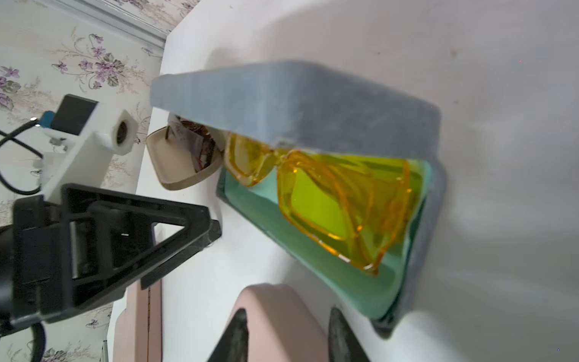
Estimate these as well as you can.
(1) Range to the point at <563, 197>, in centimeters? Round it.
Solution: Its depth is about 8 centimeters.
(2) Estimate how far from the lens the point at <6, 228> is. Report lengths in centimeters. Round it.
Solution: It's about 16 centimeters away.
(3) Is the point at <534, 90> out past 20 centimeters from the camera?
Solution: no
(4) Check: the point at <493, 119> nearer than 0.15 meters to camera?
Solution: yes
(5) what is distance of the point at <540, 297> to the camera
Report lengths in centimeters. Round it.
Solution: About 8 centimeters.
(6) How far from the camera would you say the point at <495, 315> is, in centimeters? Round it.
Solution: Estimated at 8 centimeters.
